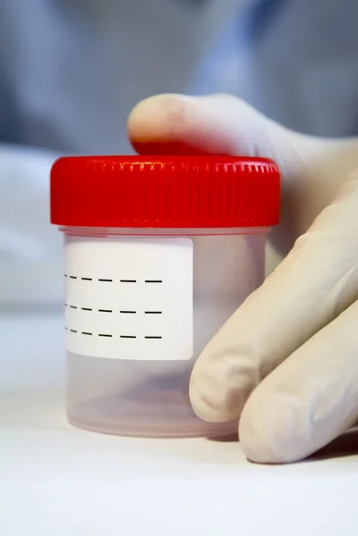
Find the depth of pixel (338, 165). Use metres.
about 0.400 metres

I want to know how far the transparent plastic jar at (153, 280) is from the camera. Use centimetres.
about 30.4 centimetres

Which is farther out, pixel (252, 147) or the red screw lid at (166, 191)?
pixel (252, 147)

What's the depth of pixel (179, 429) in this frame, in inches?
about 12.2 inches

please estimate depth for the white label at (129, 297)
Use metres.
about 0.306 metres

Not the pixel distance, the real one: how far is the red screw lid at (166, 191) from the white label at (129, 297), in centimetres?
about 3.0 centimetres

